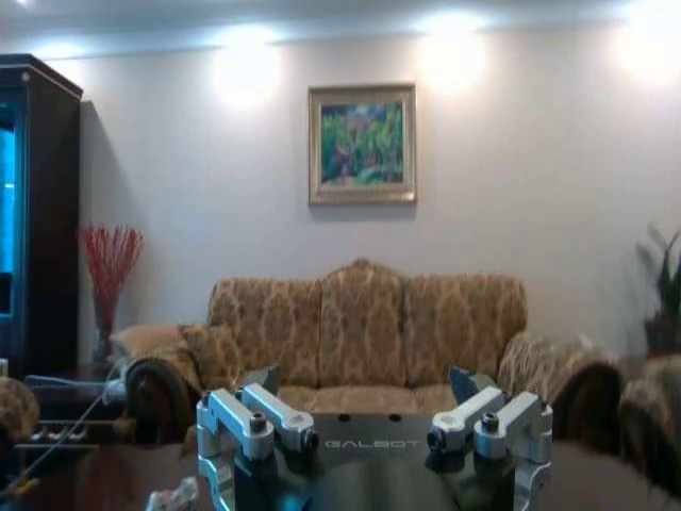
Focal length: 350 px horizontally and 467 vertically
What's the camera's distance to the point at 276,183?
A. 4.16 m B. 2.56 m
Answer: B
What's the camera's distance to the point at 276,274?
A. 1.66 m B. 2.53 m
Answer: B
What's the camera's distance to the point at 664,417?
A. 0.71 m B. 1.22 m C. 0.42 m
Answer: B
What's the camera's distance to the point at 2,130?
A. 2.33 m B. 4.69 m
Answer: A
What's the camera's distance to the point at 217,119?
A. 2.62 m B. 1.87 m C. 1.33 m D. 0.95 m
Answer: A
